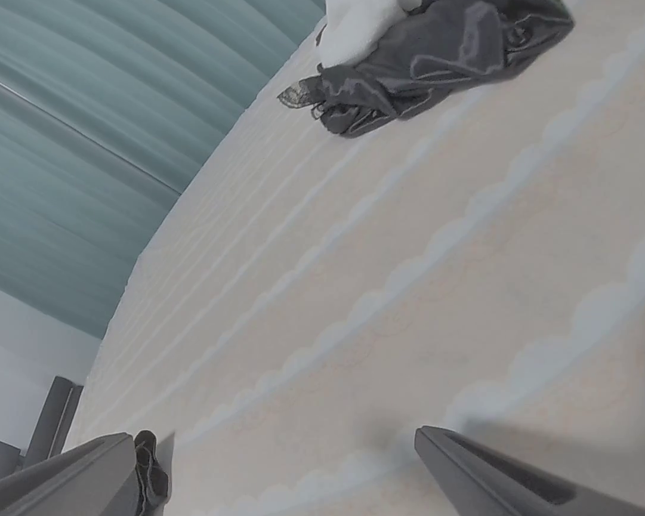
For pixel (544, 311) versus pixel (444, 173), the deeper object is pixel (444, 173).
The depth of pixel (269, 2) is 1167 millimeters.
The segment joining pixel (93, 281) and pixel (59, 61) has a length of 1475 millimeters.
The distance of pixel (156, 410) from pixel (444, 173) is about 373 millimeters.
